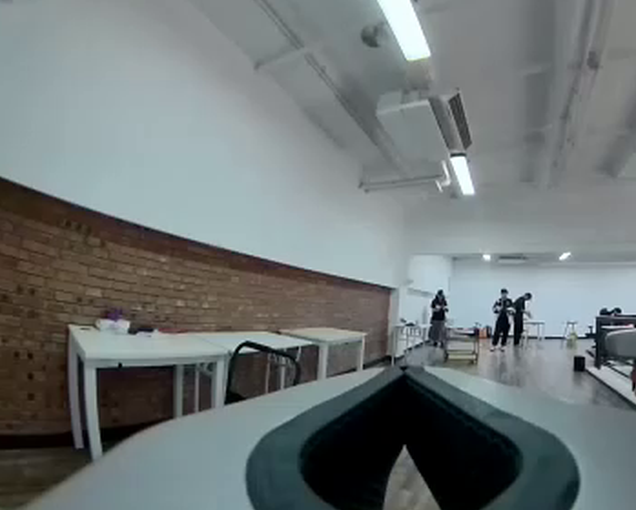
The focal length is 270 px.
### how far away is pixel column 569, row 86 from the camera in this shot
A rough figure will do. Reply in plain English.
1.6 metres, roughly.

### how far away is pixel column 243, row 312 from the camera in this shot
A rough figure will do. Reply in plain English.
2.5 metres, roughly.

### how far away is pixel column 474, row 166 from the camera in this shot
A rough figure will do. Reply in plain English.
3.7 metres, roughly.

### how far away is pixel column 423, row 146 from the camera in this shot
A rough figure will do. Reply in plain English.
2.5 metres, roughly.

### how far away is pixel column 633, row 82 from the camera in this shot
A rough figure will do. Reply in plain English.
1.3 metres, roughly.

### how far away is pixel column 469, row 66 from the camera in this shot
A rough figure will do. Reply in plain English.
2.0 metres, roughly.

